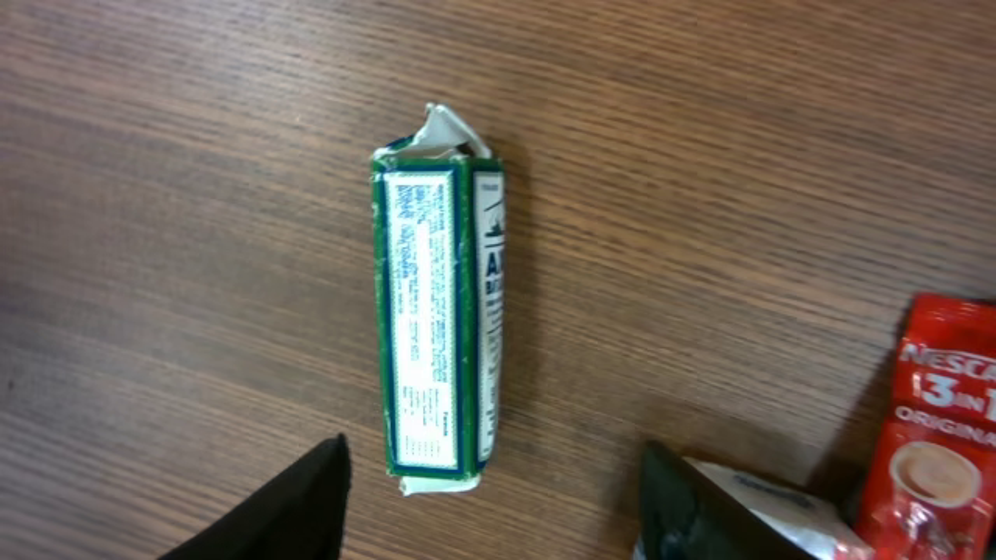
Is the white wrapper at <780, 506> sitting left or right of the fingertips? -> Pretty sure it's right.
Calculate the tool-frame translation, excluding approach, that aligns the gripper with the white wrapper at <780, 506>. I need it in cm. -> Shift 8.6 centimetres right and 5.3 centimetres down.
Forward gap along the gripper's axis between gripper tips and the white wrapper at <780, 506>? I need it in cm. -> Still 3.7 centimetres.
